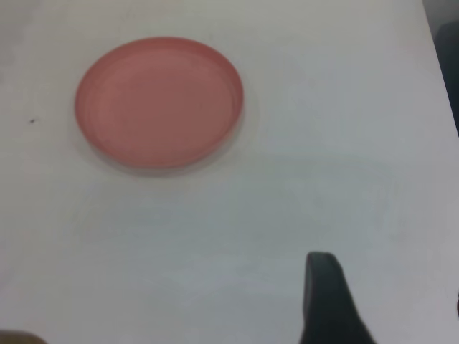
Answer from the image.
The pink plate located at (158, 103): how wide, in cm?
roughly 20.5 cm
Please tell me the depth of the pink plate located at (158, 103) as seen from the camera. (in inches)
roughly 21.6 in
